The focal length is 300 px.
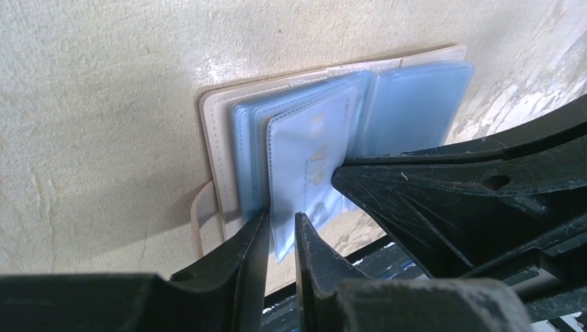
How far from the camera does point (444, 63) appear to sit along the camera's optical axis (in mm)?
171

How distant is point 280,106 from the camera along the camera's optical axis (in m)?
0.122

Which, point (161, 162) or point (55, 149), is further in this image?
point (161, 162)

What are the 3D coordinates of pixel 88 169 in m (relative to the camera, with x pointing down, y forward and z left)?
(0.000, 0.104, 0.074)

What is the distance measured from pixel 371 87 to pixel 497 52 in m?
0.125

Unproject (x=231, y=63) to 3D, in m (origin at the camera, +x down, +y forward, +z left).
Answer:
(-0.039, 0.111, 0.025)

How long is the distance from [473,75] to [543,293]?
0.494 feet

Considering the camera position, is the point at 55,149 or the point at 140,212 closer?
the point at 55,149

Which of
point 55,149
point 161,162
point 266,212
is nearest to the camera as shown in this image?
point 55,149

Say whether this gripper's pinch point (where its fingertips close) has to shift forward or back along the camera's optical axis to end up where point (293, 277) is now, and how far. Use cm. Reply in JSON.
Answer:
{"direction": "forward", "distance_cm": 8.2}

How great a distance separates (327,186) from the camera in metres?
0.167

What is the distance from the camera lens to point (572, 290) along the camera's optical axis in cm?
10.4

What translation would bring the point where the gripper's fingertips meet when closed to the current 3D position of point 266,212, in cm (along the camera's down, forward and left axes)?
(-0.4, -0.8, 0.7)

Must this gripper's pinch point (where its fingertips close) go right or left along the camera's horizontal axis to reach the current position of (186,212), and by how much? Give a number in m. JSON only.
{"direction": "left", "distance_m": 0.044}

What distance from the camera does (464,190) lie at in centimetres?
12.2

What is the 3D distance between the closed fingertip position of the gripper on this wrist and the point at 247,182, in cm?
2.6

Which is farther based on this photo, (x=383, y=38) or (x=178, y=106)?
(x=383, y=38)

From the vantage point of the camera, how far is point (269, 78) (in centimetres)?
12.3

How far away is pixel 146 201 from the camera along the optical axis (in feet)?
0.406

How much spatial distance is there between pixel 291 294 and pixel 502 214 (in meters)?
0.170

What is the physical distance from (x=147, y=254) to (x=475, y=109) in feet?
0.826

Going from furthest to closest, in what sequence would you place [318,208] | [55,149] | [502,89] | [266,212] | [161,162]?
[502,89] → [318,208] → [266,212] → [161,162] → [55,149]

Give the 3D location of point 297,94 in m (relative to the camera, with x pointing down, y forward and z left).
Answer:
(-0.032, 0.127, 0.000)

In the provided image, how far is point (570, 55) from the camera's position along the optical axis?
0.919 ft

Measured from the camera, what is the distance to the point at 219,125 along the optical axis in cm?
12.2

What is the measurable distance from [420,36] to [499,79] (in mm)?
119
